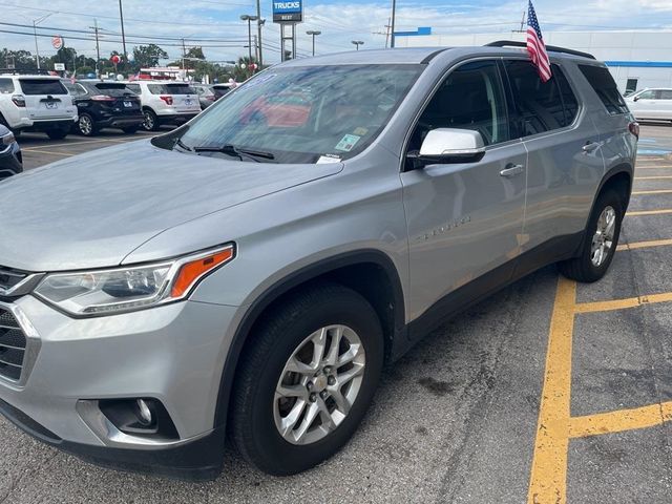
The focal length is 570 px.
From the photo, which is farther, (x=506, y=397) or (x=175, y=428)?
(x=506, y=397)

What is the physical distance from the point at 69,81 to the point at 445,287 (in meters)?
16.7

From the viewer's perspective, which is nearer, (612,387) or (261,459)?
(261,459)

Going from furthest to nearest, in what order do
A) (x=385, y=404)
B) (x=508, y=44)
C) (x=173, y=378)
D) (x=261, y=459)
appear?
(x=508, y=44), (x=385, y=404), (x=261, y=459), (x=173, y=378)

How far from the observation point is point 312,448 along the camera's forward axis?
8.04 ft

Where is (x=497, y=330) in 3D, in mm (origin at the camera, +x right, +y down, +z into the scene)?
(1111, 539, 3953)

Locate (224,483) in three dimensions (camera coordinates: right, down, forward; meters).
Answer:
(-0.48, 0.99, 2.44)

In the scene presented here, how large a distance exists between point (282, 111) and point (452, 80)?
3.02ft

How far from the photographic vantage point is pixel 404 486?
7.96 feet

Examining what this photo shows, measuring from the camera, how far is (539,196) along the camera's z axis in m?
3.58

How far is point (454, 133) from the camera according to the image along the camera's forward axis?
2.55m

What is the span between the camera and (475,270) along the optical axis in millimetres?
3176

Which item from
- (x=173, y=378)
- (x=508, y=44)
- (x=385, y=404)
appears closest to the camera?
(x=173, y=378)

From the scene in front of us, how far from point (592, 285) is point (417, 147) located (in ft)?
9.16

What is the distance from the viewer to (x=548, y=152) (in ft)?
12.0

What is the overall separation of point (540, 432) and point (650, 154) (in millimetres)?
13801

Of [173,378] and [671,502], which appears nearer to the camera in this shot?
[173,378]

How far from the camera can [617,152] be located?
178 inches

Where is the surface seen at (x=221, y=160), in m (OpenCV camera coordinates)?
(-0.55, -0.44, 2.77)

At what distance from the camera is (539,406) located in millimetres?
3025

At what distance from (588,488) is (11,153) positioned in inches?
259

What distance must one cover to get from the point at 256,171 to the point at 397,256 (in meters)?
0.73

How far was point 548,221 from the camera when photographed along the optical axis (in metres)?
3.76
